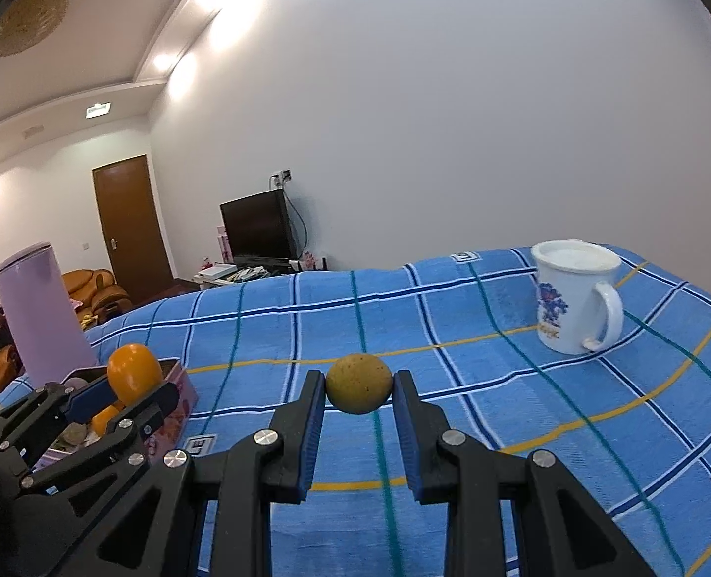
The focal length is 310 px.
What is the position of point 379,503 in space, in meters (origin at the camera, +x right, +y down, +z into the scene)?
(0.015, 0.131, 0.153)

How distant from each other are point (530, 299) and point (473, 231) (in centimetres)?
94.2

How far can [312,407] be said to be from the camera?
0.094 meters

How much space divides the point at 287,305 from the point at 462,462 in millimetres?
337

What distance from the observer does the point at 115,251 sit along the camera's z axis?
317.5 centimetres

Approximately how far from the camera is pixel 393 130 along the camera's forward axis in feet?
4.109

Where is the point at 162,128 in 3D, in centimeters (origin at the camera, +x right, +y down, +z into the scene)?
(-242.8, -205.0, 288.8)

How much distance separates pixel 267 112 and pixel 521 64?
1540mm

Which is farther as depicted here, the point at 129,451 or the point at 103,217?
the point at 103,217

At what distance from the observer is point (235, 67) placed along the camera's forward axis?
1.730 m

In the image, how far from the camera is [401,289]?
1.206ft

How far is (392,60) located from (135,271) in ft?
13.377

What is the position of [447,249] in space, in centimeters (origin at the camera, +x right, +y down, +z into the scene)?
(40.9, -17.7, 130.9)

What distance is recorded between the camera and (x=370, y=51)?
1.138m

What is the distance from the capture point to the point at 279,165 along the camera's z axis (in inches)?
70.82

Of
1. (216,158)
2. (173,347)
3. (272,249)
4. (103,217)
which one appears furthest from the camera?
(103,217)

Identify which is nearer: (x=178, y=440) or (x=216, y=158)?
(x=178, y=440)

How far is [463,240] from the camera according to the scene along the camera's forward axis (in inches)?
49.01

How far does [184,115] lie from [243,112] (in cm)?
126.3

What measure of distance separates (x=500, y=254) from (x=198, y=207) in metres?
3.087

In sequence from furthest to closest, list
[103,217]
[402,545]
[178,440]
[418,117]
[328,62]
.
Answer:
[103,217]
[328,62]
[418,117]
[178,440]
[402,545]

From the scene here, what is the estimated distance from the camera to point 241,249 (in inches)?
84.76

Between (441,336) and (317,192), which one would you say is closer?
(441,336)
